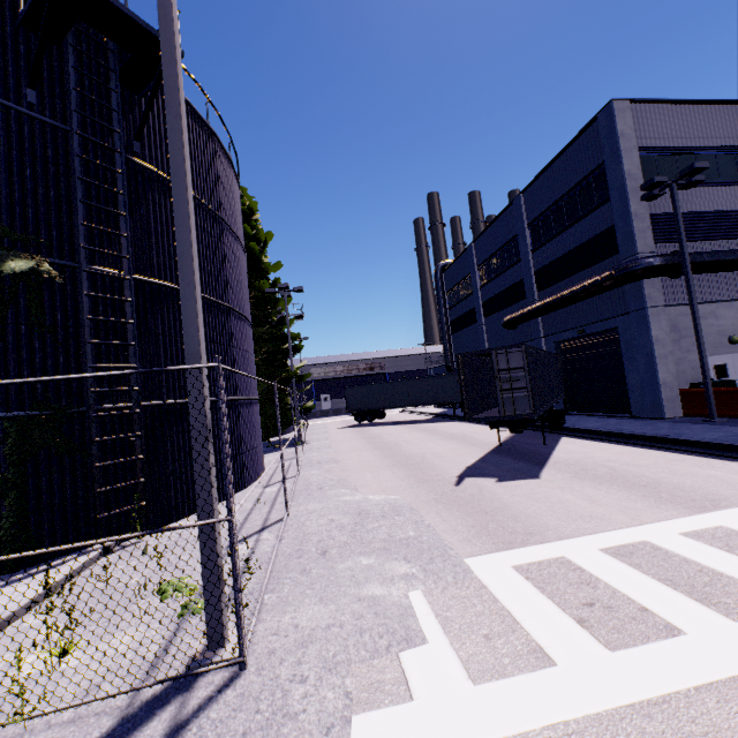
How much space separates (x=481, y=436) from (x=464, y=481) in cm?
868

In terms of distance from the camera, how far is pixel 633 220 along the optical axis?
55.8 feet

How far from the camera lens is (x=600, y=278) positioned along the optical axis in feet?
57.9

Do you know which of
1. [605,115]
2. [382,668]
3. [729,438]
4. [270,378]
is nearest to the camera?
[382,668]

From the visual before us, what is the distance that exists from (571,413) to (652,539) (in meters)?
18.5

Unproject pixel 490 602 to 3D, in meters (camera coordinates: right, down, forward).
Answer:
(1.50, 2.87, 4.54)

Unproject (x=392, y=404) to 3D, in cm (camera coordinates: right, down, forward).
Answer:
(209, 310, 3256)

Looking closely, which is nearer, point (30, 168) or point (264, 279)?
point (30, 168)

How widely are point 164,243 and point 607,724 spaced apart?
11807 mm

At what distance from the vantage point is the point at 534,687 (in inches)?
127

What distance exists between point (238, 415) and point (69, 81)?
905cm

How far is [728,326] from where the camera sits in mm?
17516

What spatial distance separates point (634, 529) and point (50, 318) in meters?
11.6

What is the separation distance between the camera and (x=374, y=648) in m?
3.91

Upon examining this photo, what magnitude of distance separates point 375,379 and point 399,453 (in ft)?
159

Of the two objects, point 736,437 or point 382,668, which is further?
point 736,437

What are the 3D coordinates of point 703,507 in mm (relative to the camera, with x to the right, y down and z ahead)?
(6043, 2506, 6656)

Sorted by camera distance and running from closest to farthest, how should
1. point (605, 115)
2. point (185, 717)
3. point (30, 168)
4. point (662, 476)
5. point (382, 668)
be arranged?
1. point (185, 717)
2. point (382, 668)
3. point (30, 168)
4. point (662, 476)
5. point (605, 115)

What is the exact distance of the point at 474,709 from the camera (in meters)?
3.08

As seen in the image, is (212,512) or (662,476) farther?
(662,476)

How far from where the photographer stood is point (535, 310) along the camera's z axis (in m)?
22.9

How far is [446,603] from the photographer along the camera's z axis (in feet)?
15.2

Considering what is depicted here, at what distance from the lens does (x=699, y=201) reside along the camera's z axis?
1789 centimetres
